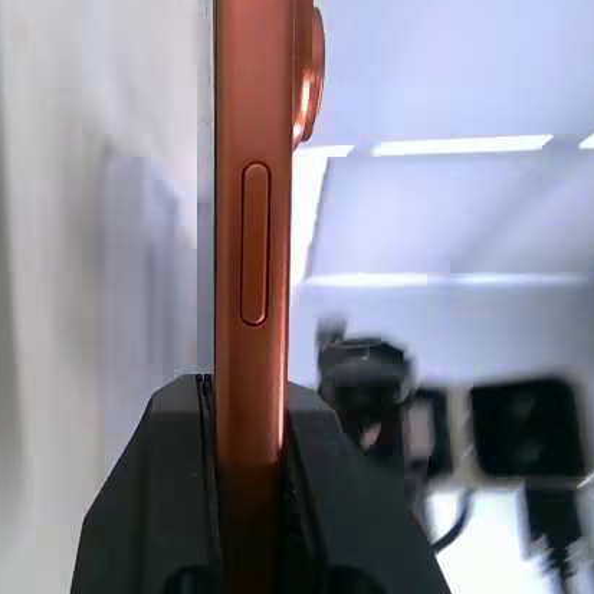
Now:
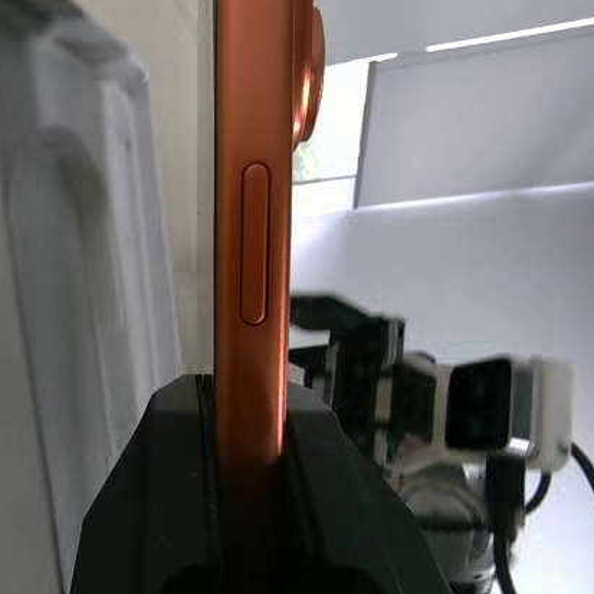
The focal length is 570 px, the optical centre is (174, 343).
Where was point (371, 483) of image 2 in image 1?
on the gripper
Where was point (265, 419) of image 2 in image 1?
on the gripper
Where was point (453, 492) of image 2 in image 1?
hidden
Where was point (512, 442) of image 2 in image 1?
hidden
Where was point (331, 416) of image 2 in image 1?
on the gripper
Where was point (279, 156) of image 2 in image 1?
on the gripper
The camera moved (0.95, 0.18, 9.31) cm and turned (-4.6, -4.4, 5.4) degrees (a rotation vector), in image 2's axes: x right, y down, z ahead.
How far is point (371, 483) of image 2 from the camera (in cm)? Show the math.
In image 1: it moves with the camera, so can't triangulate
Estimated depth: about 6.6 cm
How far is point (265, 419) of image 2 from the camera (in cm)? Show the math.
In image 1: it moves with the camera, so can't triangulate
Estimated depth: about 6.9 cm
